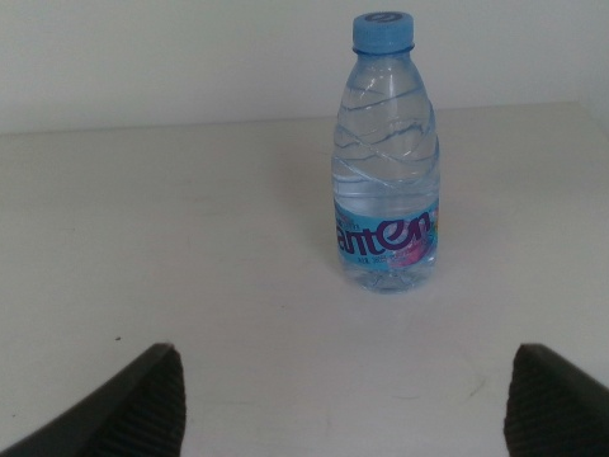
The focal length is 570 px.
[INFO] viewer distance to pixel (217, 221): 464mm
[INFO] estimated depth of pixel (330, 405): 301mm
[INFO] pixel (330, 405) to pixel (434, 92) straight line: 404mm
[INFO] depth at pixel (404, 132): 305mm
